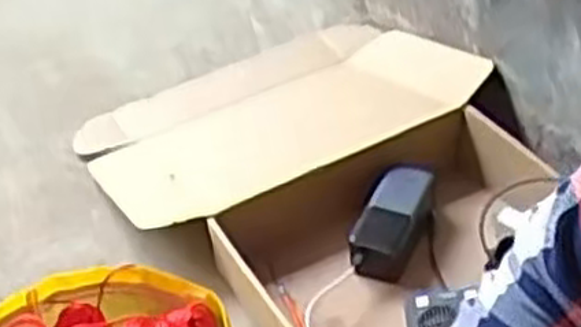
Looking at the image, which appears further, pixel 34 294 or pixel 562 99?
pixel 562 99

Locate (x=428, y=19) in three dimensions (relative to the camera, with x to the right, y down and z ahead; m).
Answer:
(0.157, -0.166, 1.157)

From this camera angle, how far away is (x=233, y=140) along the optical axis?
1.233m

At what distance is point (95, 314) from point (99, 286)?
2.4cm

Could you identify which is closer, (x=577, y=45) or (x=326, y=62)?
(x=577, y=45)

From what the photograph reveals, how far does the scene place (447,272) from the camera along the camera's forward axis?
3.297ft

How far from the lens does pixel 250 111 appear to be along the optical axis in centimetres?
121.4

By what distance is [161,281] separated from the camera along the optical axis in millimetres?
709

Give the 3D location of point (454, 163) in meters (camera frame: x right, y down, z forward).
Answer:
(0.176, 0.001, 1.085)

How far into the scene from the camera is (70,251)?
1.010 metres

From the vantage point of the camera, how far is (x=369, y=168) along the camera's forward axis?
40.64 inches

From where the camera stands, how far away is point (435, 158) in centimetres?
107.4

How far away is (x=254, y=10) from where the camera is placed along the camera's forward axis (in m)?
1.325

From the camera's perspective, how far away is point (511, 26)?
104.5cm

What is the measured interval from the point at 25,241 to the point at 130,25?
417mm

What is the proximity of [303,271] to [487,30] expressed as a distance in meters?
0.332

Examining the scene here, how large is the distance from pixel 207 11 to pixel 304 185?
0.428 metres

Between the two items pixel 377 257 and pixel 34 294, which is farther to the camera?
pixel 377 257

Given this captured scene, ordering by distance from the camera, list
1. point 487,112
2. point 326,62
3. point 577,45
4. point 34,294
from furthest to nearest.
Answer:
point 326,62
point 487,112
point 577,45
point 34,294

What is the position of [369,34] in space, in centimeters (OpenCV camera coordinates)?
(9.6, -16.0, 123.7)

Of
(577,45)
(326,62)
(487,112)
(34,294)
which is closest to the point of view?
(34,294)

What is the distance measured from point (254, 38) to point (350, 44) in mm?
153

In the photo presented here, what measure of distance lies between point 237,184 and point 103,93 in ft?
0.698
